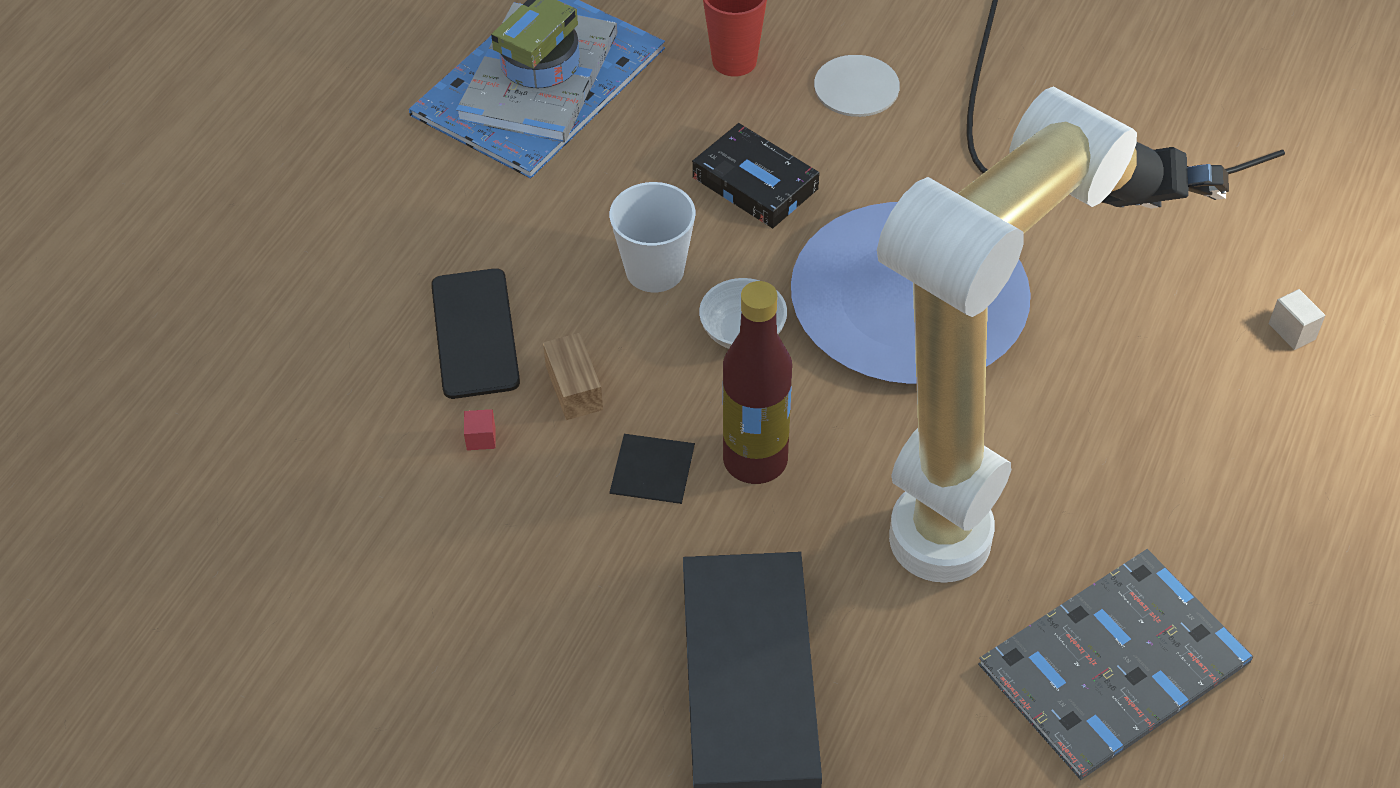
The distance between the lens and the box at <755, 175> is six feet.
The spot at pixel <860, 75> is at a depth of seven feet.
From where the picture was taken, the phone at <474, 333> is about six feet away.
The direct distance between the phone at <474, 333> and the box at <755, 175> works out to one foot.
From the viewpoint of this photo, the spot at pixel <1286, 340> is six feet away.
